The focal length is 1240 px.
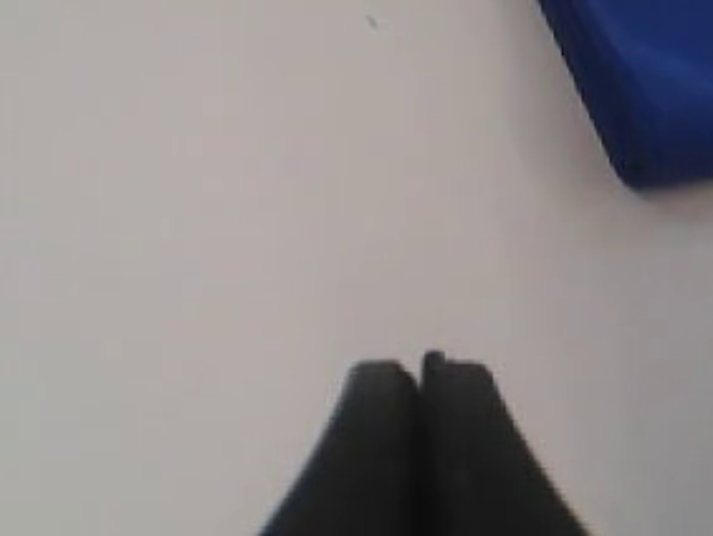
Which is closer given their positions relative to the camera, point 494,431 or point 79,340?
point 494,431

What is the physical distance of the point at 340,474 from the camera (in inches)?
3.75

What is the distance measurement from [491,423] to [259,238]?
0.28 meters

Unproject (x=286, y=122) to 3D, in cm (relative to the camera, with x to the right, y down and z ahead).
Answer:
(-2.2, -4.6, 39.6)

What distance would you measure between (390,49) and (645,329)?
0.405 ft

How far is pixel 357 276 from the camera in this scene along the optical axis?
1.226ft

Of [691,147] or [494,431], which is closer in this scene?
[494,431]

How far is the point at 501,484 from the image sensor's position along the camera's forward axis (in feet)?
0.30

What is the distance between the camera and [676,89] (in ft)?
1.24

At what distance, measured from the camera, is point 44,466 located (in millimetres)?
347

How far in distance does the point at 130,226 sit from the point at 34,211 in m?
0.03

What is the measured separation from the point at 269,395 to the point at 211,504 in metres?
0.03

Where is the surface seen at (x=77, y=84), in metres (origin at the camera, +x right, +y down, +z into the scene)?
(-0.090, -0.059, 0.399)

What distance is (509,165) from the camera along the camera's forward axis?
391mm

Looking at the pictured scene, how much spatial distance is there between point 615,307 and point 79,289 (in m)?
0.16

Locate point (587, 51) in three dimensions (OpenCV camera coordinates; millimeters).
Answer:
(75, -69, 394)

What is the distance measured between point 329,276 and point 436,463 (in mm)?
278

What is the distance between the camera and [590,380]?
362mm

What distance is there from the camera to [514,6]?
41.7 cm

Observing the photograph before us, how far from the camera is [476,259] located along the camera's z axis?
37.7cm

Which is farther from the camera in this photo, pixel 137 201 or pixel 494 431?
pixel 137 201
